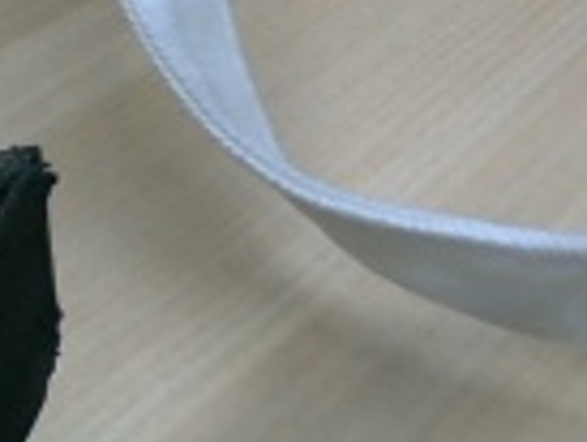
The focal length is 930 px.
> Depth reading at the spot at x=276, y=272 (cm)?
Roughly 15.2 cm.
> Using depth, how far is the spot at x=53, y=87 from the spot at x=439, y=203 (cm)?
It comes to 7.2 cm.
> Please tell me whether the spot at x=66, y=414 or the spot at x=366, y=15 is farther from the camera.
The spot at x=366, y=15 lies farther out.
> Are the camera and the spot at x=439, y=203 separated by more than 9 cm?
yep
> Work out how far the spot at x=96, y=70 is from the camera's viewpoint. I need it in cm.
About 16.9 cm from the camera.
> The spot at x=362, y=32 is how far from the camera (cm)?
18.0 cm.
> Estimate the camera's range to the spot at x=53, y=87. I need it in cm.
About 16.6 cm from the camera.
